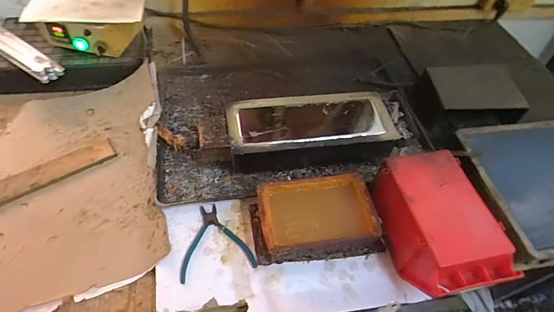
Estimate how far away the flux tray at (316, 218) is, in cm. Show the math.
Edge pixels: (252, 227), (377, 213)
Actual size ≈ 23.0 cm
Size in the image = √((377 - 252)² + (227 - 213)²) = 126 px
Focal length ≈ 350 px
Distance = focal length × actual size / size in the image = 350 × 23.0 / 126 = 63.9 cm
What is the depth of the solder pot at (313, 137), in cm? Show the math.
Edge pixels: (229, 137), (392, 120)
Actual size ≈ 35.1 cm
Size in the image = √((392 - 229)² + (137 - 120)²) = 164 px
Distance = focal length × actual size / size in the image = 350 × 35.1 / 164 = 74.9 cm
